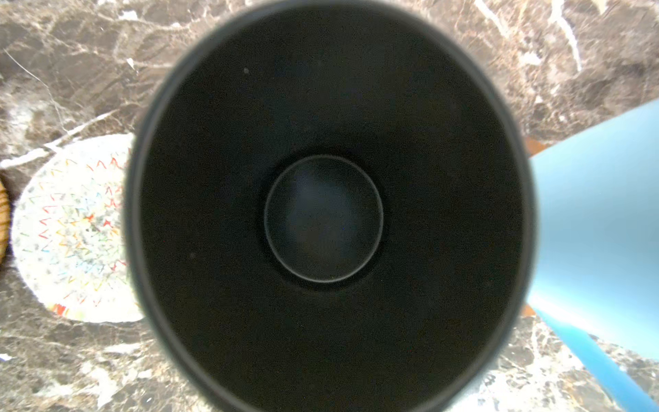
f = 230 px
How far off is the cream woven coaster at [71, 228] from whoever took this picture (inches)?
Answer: It's roughly 5.3 inches from the lens.
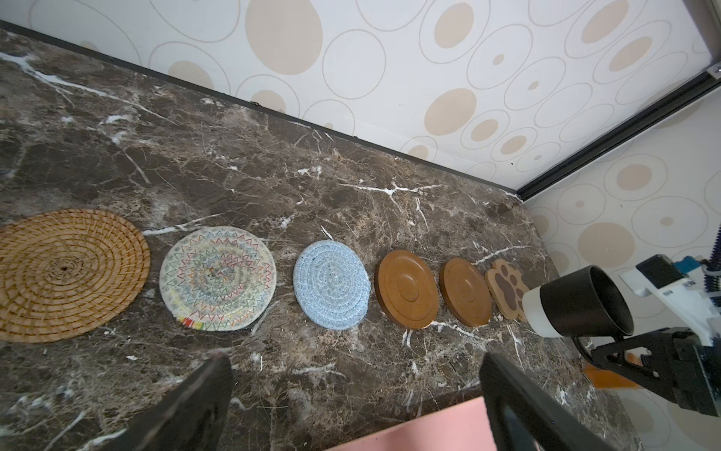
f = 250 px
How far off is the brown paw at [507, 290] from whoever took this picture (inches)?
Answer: It's roughly 19.3 inches from the lens.
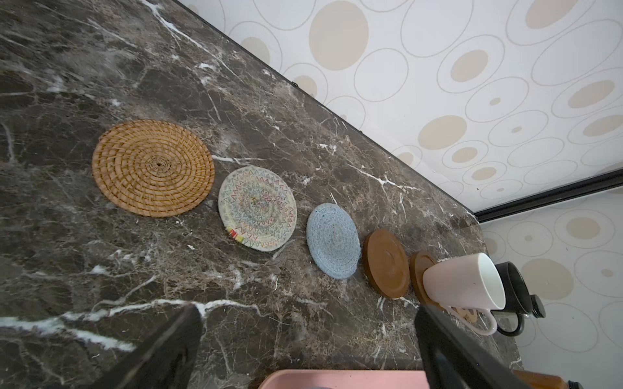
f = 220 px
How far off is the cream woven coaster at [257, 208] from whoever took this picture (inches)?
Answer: It's roughly 10.9 inches from the lens.
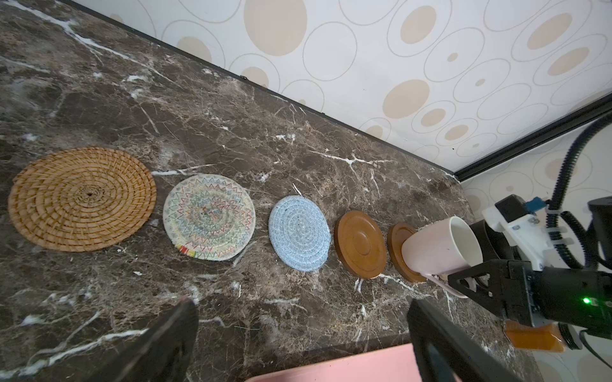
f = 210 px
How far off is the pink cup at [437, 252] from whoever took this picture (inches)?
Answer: It's roughly 13.6 inches from the lens.
